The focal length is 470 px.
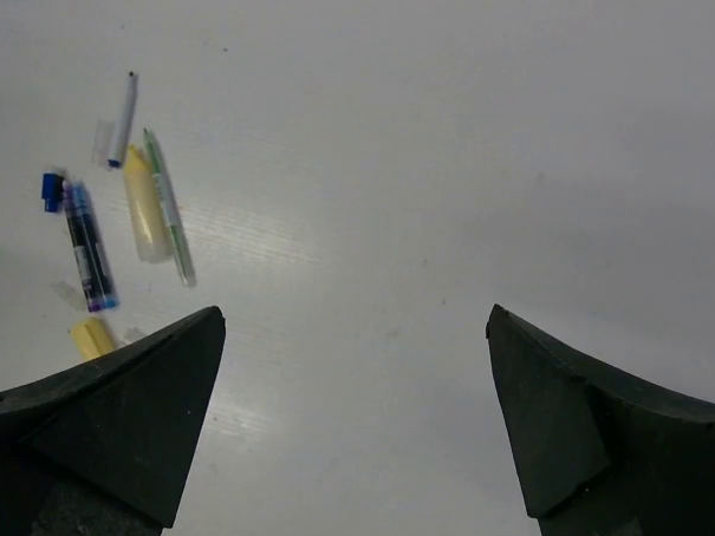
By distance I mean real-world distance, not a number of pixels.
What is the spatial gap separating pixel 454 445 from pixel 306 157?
0.266 meters

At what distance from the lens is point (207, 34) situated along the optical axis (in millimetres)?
415

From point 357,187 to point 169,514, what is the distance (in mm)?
307

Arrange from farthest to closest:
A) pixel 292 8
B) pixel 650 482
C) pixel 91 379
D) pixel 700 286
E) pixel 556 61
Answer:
1. pixel 292 8
2. pixel 556 61
3. pixel 700 286
4. pixel 91 379
5. pixel 650 482

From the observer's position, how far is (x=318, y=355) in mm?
383

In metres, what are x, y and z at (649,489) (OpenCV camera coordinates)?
(0.041, 0.031, 0.064)

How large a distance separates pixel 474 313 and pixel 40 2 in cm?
48.6

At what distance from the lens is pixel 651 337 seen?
0.358 m

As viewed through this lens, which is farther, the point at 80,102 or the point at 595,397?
the point at 80,102

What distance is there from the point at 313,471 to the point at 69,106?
1.270 ft

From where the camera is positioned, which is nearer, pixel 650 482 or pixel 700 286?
pixel 650 482

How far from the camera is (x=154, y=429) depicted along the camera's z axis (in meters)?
0.107

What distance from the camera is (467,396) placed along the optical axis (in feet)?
1.209

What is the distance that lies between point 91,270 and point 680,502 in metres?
0.438

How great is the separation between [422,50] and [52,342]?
1.337 ft

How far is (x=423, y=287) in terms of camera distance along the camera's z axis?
1.243ft

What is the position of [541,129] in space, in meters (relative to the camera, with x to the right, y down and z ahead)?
(0.153, -0.115, 0.379)

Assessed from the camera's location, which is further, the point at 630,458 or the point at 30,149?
the point at 30,149

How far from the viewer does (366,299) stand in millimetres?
383

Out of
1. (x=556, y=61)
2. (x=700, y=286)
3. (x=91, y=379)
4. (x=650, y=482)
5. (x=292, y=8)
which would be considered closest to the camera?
(x=650, y=482)

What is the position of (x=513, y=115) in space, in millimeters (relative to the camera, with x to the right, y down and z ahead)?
(130, -128, 382)

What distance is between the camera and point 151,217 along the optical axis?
1.324 ft

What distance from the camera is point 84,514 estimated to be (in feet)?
0.269
